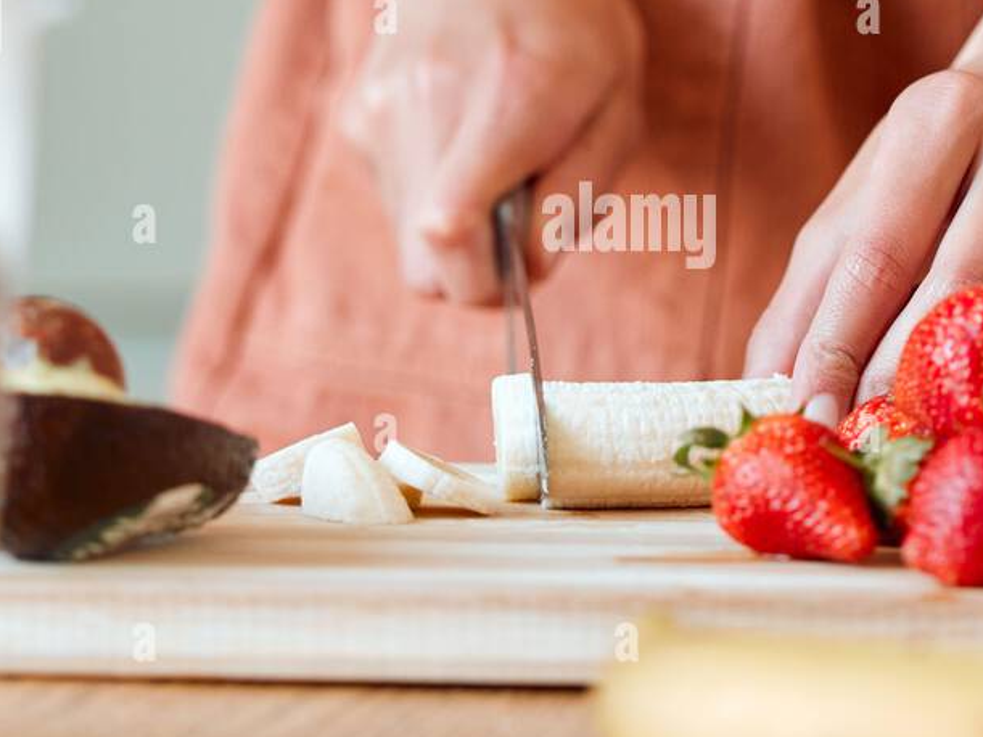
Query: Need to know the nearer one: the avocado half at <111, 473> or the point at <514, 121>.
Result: The avocado half at <111, 473>
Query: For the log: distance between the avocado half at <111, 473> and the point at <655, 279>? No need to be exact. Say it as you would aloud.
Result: Four hundred five millimetres
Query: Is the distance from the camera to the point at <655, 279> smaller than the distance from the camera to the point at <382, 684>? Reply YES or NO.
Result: NO
